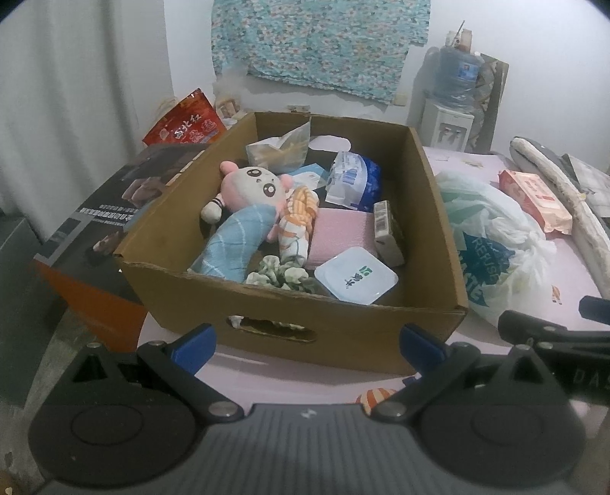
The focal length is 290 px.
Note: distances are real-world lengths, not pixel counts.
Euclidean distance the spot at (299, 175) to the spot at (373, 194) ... 0.13 metres.
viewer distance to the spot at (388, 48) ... 1.34 metres.
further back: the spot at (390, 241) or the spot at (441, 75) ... The spot at (441, 75).
